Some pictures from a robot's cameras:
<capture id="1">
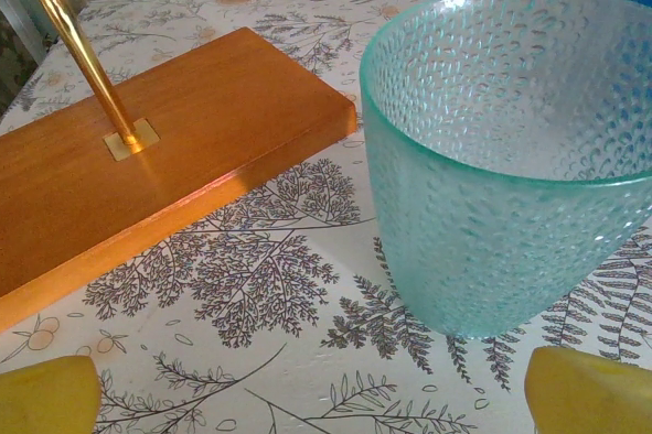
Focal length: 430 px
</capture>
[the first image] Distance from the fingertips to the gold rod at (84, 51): 18 centimetres.
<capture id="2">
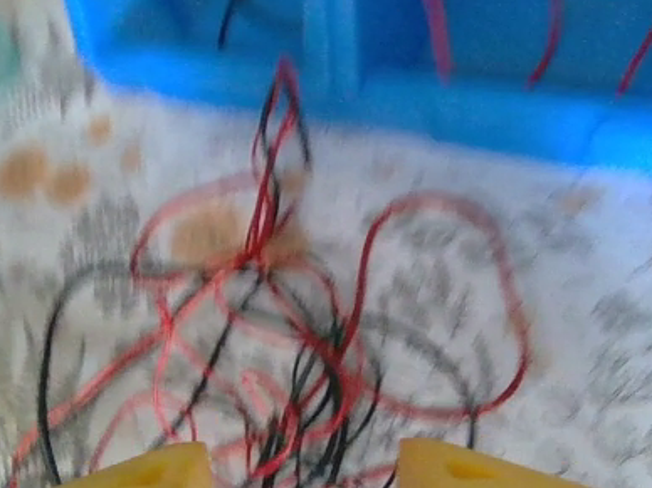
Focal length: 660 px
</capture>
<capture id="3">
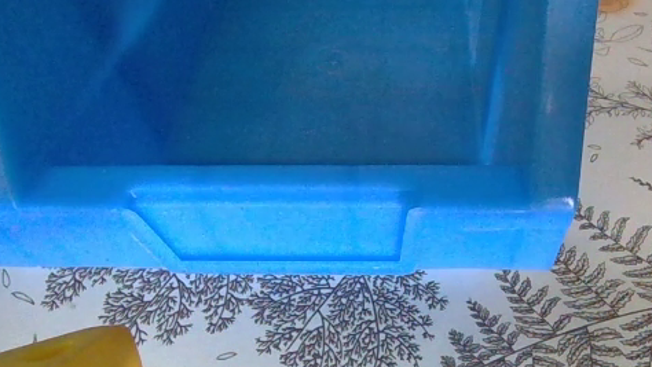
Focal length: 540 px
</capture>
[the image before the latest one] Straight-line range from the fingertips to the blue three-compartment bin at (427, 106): 21 centimetres.
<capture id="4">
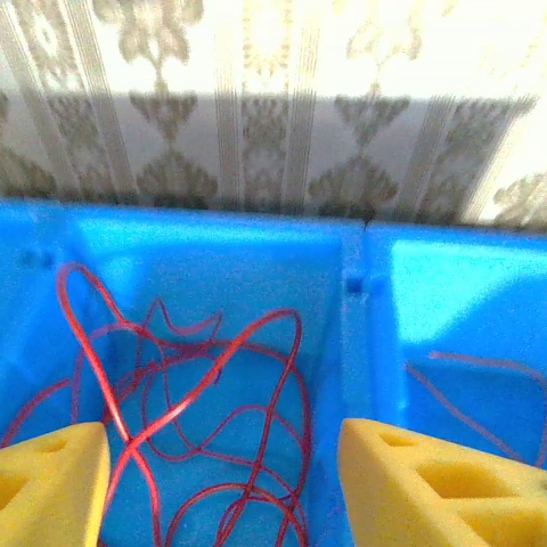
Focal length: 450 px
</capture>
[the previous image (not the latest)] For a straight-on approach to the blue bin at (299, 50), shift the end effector 5 centimetres to the left and 1 centimetre up.
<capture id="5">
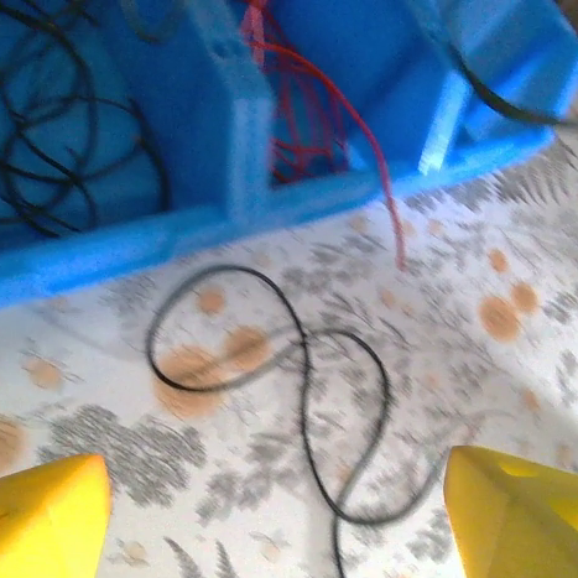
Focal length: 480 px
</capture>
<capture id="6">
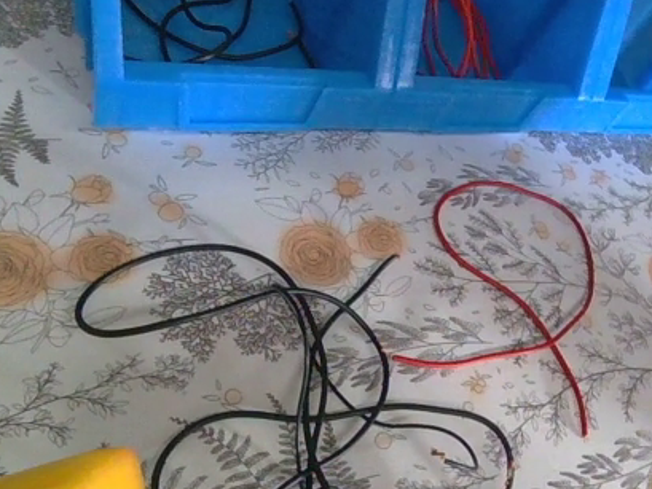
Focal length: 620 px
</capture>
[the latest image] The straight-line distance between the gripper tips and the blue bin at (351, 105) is 28 centimetres.
